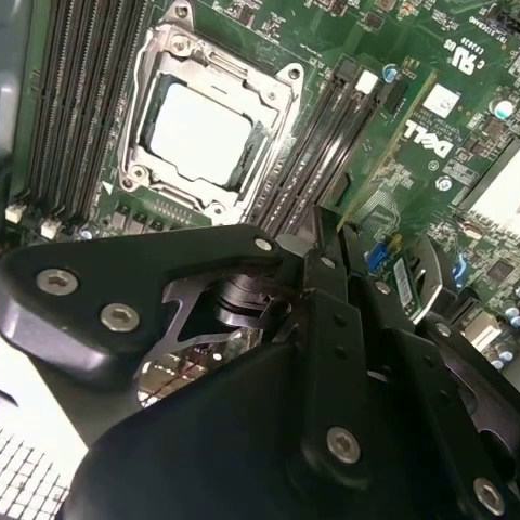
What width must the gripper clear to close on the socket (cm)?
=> 7.7
